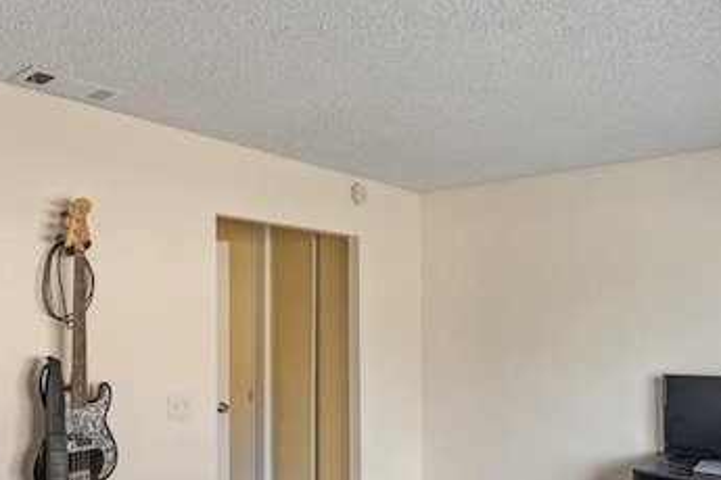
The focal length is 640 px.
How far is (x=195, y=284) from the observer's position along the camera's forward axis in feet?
10.6

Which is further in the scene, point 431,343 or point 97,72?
point 431,343

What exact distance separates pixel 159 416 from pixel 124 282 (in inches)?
25.5

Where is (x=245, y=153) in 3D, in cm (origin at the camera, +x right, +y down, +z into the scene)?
(-60, -45, 354)

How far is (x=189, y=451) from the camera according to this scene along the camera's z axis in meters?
3.10

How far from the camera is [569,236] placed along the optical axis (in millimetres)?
3967

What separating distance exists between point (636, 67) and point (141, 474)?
269cm

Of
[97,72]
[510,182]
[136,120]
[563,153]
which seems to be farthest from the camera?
[510,182]

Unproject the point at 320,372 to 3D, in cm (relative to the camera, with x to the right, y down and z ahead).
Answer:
(-28, 96, 453)

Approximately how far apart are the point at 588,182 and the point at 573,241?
0.37 metres

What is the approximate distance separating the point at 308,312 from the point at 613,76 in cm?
276

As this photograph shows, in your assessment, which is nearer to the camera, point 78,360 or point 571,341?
point 78,360

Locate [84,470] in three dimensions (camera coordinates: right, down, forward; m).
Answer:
(-1.13, 0.96, 2.62)

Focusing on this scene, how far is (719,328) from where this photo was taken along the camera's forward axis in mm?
3327

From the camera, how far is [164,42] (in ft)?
7.42

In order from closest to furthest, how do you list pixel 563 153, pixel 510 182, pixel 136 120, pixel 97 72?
pixel 97 72 → pixel 136 120 → pixel 563 153 → pixel 510 182

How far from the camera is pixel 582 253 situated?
3.90 m

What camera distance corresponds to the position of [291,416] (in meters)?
4.67

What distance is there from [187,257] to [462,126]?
1.48 m

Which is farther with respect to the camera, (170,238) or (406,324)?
(406,324)

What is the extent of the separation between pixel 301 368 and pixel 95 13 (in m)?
3.03

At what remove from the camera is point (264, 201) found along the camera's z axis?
3612 mm

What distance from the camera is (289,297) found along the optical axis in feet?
15.5
